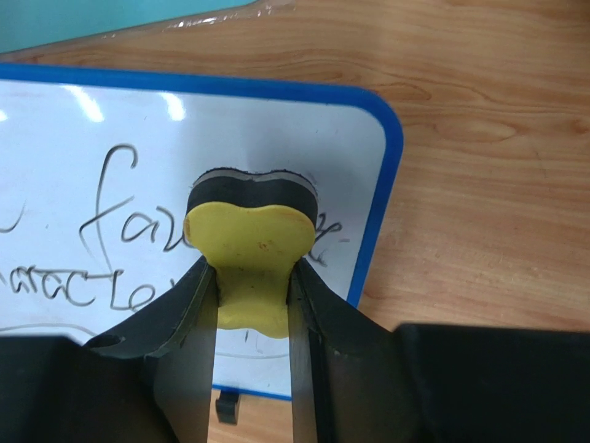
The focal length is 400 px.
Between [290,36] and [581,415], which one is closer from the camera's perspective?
[581,415]

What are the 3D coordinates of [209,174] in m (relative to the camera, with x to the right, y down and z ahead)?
(-0.026, -0.014, 0.119)

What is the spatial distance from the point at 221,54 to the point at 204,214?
7.39 inches

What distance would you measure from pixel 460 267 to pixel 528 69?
119mm

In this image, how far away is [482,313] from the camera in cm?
25.6

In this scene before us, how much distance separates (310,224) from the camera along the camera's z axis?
4.48 inches

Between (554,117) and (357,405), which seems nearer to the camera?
(357,405)

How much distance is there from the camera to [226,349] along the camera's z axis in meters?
0.21

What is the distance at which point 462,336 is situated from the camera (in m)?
0.04

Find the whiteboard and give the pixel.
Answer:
[29,147]

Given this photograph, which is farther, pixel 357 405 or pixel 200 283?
pixel 200 283

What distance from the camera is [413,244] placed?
25.7 centimetres

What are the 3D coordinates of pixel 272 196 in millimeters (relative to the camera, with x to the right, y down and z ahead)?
(-7, -7, 112)

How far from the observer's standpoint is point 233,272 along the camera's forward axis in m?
0.12

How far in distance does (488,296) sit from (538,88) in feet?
0.40

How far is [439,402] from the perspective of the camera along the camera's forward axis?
0.03 meters

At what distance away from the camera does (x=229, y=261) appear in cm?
12.1

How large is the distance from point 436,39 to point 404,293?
6.09 inches

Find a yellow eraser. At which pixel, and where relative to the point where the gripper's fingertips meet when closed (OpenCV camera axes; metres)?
(250, 245), offset (0.004, -0.010, -0.032)
